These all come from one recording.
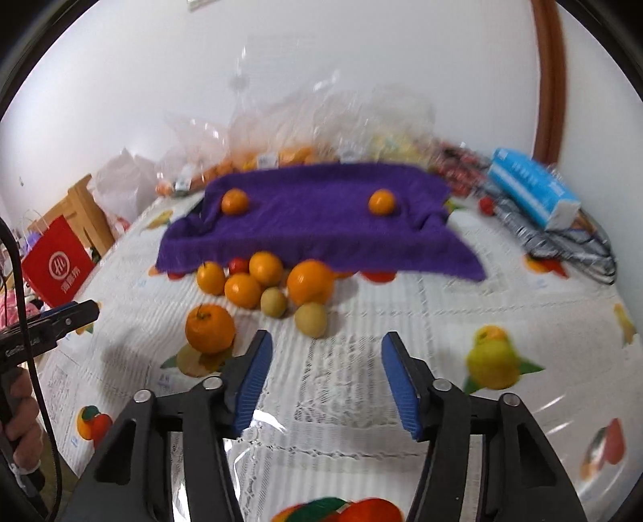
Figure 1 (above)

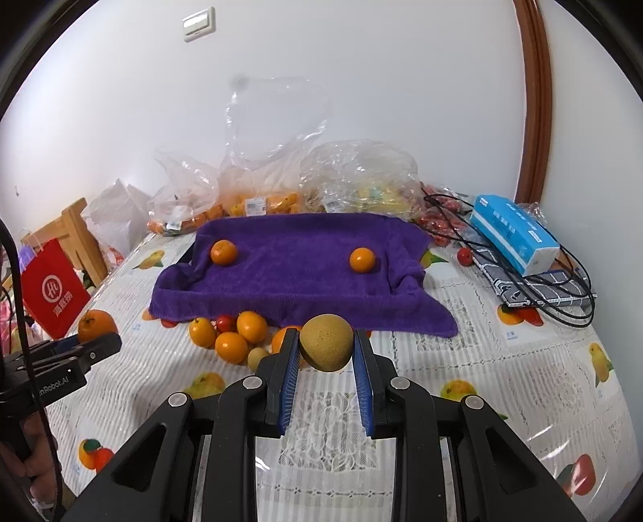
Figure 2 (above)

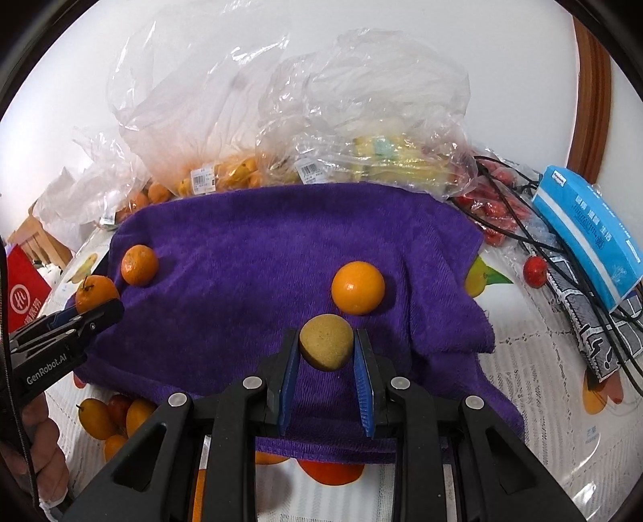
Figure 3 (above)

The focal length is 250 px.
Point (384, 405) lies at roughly 2.7 in from the camera.
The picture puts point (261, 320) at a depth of 6.5 in.
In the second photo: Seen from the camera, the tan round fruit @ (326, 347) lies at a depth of 4.1 in.
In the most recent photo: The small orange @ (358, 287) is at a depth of 5.8 in.
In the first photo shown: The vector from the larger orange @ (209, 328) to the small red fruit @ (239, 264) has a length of 3.5 in.
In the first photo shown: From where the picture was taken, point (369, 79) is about 15.9 in away.
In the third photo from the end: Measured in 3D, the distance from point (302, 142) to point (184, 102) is 14.9 in.
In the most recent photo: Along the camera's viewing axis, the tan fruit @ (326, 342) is 4.2 in out.
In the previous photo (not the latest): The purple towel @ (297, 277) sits 13.2 in from the camera.
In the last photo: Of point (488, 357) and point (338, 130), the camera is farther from point (338, 130).
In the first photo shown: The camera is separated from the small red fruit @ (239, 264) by 9.7 in.
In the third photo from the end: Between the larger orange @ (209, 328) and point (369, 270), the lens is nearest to the larger orange @ (209, 328).
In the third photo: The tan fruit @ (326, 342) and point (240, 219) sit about 7.3 in from each other.
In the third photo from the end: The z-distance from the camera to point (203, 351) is 7.0 in.
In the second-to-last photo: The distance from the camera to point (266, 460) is 6.1 in.
